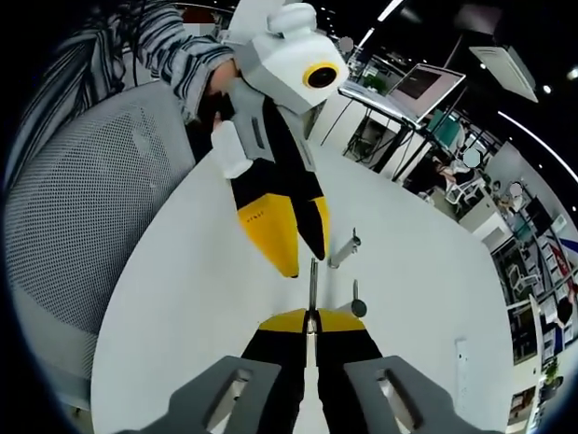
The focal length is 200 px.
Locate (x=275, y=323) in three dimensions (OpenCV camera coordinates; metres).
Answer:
(-0.008, 0.055, 0.091)

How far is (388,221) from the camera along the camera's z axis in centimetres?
38.1

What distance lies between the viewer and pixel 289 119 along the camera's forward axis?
15.3cm

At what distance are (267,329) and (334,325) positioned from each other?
33 mm

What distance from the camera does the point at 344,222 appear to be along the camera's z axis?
0.331 m

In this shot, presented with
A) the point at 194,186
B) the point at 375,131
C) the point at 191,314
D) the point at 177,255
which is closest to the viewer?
the point at 191,314

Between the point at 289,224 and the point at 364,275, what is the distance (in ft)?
0.694

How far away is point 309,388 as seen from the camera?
5.92 inches

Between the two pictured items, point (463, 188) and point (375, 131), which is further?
point (375, 131)

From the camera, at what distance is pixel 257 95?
12.3cm

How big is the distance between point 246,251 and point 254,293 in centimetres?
5.5

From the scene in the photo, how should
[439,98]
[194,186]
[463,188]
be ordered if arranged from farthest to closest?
[463,188] > [439,98] > [194,186]

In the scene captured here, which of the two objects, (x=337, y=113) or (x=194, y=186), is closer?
(x=194, y=186)

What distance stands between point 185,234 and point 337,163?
1.211 feet

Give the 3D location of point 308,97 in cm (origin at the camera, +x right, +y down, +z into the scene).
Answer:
(1.4, -9.8, 14.0)

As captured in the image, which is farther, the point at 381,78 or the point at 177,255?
the point at 381,78

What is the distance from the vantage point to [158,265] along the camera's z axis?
0.618ft

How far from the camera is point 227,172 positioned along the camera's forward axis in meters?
0.109

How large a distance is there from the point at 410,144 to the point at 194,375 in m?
2.203

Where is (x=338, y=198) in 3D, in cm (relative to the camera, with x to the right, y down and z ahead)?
(9.5, -3.6, 37.0)

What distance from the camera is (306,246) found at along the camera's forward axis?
10.79 inches

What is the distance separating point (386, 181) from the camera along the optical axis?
500 mm

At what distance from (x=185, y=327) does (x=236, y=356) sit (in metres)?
0.059
